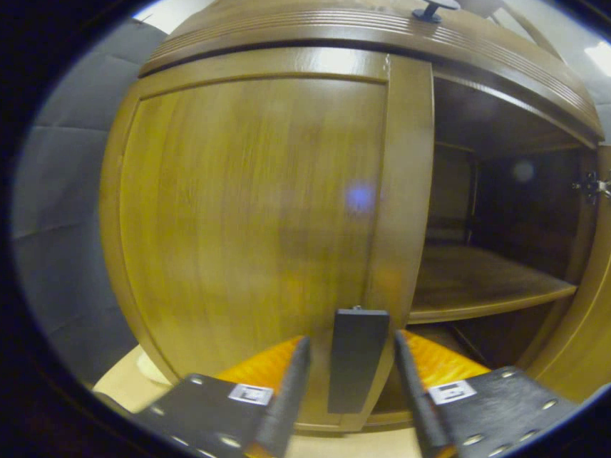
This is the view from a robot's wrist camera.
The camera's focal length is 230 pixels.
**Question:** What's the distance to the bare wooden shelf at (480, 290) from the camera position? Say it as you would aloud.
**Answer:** one hundred eighty-seven millimetres

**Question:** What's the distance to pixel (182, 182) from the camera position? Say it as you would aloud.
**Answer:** one hundred fifty-two millimetres

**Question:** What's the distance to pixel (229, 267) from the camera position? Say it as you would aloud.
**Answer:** one hundred sixty-three millimetres

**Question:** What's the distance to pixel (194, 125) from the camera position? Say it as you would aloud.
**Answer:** one hundred forty-two millimetres

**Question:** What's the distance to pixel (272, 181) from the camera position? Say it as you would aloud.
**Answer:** one hundred forty-eight millimetres

